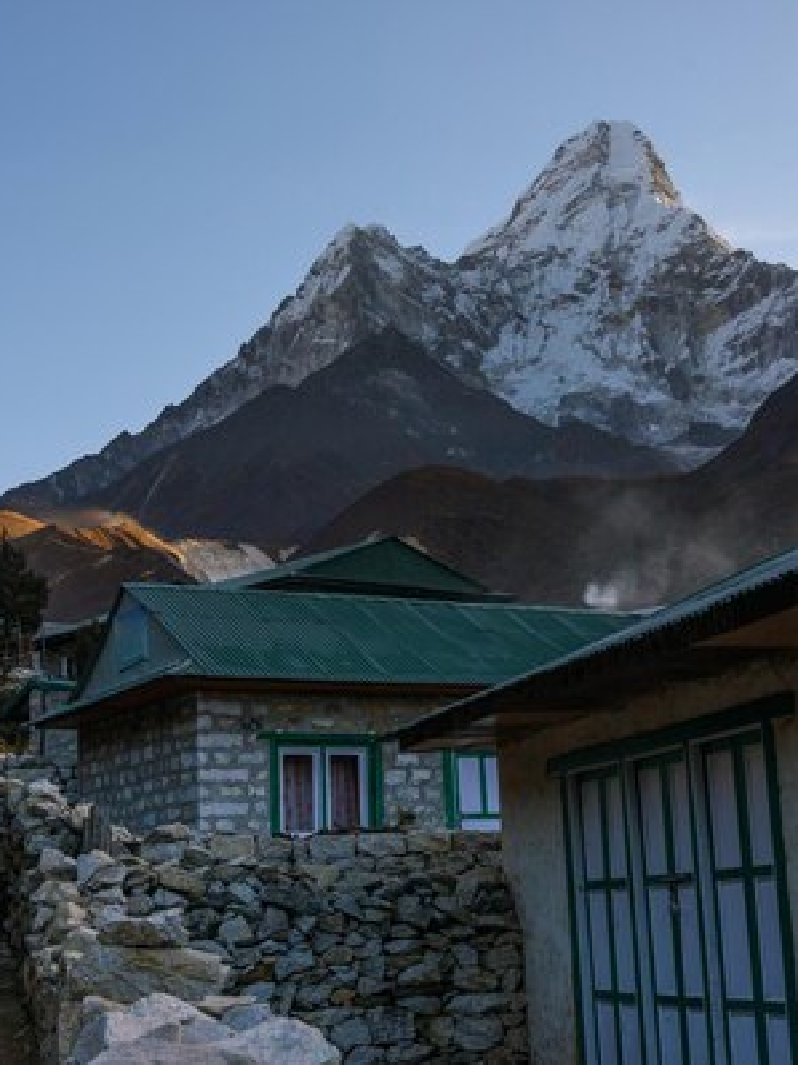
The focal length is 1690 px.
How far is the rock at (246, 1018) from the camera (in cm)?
977.3
